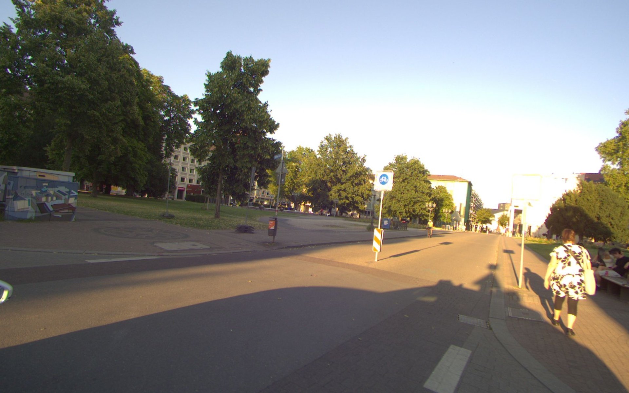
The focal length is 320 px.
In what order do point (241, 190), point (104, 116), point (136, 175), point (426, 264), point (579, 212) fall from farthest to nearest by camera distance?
1. point (579, 212)
2. point (136, 175)
3. point (104, 116)
4. point (241, 190)
5. point (426, 264)

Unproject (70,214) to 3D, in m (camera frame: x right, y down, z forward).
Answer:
(-8.89, 0.30, 11.73)

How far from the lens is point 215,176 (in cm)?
2010

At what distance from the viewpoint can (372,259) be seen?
11.6 metres

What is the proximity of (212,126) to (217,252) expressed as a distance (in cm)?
941

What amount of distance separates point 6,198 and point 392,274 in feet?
40.9

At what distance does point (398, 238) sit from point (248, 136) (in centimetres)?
1409

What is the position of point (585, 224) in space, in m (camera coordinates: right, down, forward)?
(58.89, 3.94, 70.72)

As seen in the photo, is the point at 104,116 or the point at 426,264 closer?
the point at 426,264

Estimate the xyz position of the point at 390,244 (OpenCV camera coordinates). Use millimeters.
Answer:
(4599, 2321, 20065)

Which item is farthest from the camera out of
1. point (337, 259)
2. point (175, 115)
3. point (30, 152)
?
point (175, 115)

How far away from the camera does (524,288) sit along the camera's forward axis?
900 centimetres

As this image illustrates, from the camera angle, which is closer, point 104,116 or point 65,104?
point 65,104

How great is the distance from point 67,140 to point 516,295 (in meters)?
28.1

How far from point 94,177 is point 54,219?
23826mm

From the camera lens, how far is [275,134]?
1789 cm

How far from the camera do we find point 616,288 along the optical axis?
29.0ft

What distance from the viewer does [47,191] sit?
1112cm

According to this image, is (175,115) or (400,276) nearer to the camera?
(400,276)

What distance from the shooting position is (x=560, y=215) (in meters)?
74.1

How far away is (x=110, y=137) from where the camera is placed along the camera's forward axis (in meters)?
22.6

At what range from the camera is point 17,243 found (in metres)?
7.58

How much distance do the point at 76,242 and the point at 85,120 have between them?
54.7ft
